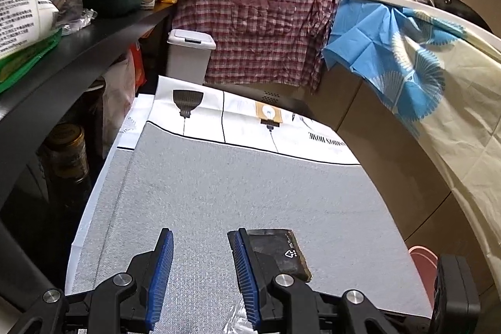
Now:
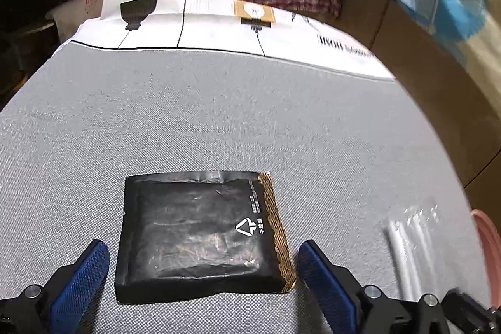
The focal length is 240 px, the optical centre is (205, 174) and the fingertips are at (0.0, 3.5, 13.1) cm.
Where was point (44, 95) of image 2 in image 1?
[152, 170]
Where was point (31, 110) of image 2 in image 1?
[148, 181]
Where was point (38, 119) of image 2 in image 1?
[155, 189]
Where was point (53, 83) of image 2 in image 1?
[152, 160]
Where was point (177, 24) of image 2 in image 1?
[217, 118]
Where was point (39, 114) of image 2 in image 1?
[154, 185]
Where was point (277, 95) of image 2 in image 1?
[289, 184]
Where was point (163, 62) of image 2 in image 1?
[219, 154]
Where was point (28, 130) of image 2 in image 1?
[151, 196]
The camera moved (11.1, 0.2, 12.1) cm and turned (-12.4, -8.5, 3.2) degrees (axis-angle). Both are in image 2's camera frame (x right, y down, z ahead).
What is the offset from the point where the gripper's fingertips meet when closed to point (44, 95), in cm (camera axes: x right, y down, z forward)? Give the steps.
In image 1: (152, 170)
Lens distortion: too large to triangulate
Depth ~ 16.5 cm
Right of the camera ~ -14.0 cm
Down from the camera ~ -6.9 cm
Offset = (right, down, depth) - fingertips = (-14.0, -6.9, 16.5) - (0.0, 3.5, 13.1) = (-14.0, -10.4, 3.4) cm
Between the fingers? no
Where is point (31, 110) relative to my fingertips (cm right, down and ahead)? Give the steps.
In image 1: (148, 181)
Lens distortion: too large to triangulate
Depth ~ 15.4 cm
Right of the camera ~ -14.3 cm
Down from the camera ~ -5.3 cm
Offset = (right, down, depth) - fingertips = (-14.3, -5.3, 15.4) - (0.0, 3.5, 13.1) = (-14.3, -8.8, 2.3) cm
Between the fingers? no
